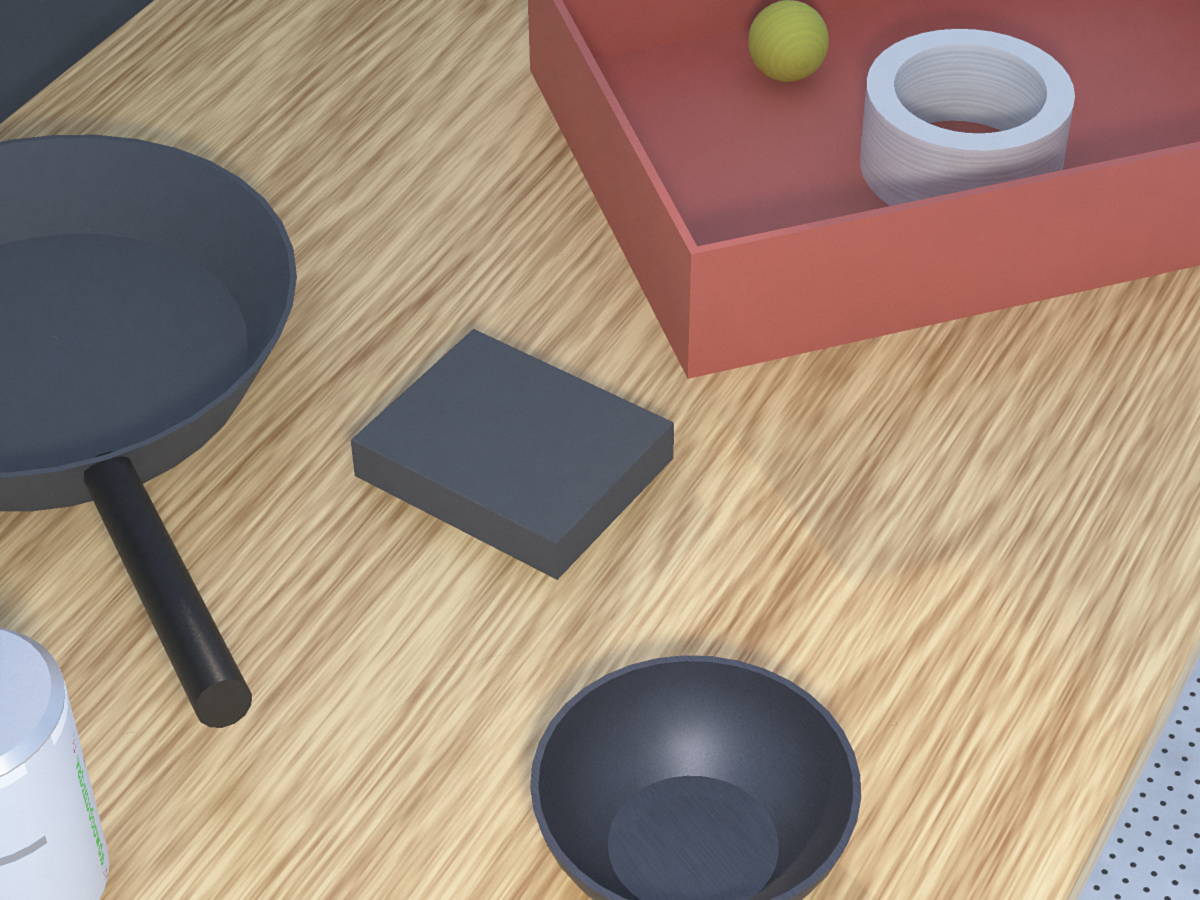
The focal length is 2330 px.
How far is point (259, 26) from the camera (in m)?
1.293
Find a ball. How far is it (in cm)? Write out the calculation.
Location: (788, 41)
Edge pixels: (748, 41), (828, 41)
Span in the image = 828 - 748 = 80 px
Actual span ≈ 4.2 cm
Distance = focal length × actual span / span in the image = 2330 × 4.2 / 80 = 122.3 cm
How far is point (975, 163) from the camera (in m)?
1.130
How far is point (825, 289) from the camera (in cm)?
107.3
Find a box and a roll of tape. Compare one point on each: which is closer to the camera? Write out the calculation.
Box: pixel (514, 452), depth ≈ 101.6 cm
Roll of tape: pixel (968, 93), depth ≈ 120.9 cm
Compare the depths: 101.6 < 120.9
Closer to the camera: box
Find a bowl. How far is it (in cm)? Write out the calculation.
Location: (695, 784)
Edge pixels: (531, 777), (860, 777)
Span in the image = 860 - 531 = 329 px
Actual span ≈ 12.2 cm
Distance = focal length × actual span / span in the image = 2330 × 12.2 / 329 = 86.4 cm
